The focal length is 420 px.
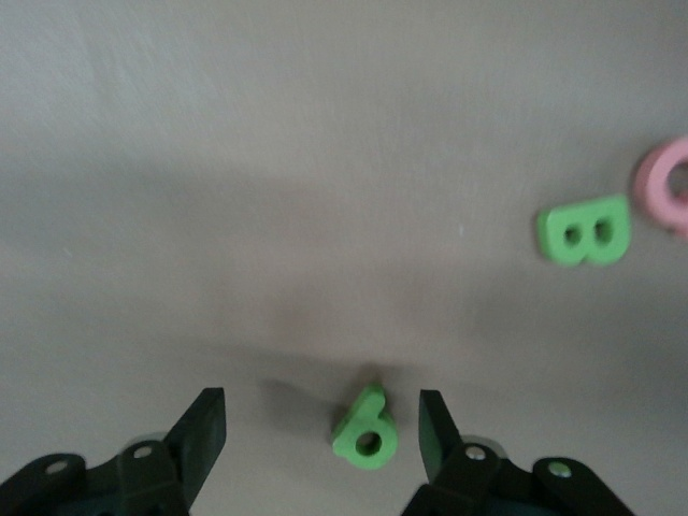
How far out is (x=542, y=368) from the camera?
6.77 inches

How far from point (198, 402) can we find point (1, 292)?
3.83 inches

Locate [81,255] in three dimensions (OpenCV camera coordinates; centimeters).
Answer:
(-10.5, -0.3, 16.2)

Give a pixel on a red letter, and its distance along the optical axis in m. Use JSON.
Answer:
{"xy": [667, 199], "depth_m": 0.153}

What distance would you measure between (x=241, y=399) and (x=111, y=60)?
139 mm

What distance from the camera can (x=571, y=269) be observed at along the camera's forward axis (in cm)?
16.5

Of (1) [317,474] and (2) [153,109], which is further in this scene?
(1) [317,474]

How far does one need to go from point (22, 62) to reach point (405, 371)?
0.185 metres

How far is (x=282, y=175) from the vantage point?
15.8 cm

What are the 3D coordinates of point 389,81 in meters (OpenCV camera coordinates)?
(0.015, -0.066, 0.152)

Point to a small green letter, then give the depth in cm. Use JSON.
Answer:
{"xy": [366, 430], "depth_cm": 16.5}

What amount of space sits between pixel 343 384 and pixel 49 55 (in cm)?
16.6

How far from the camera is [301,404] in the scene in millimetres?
174

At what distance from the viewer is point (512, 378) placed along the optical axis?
173 millimetres

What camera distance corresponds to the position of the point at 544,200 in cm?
16.0

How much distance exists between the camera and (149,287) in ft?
0.541

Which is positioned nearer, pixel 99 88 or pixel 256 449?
pixel 99 88

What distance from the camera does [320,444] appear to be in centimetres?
17.7
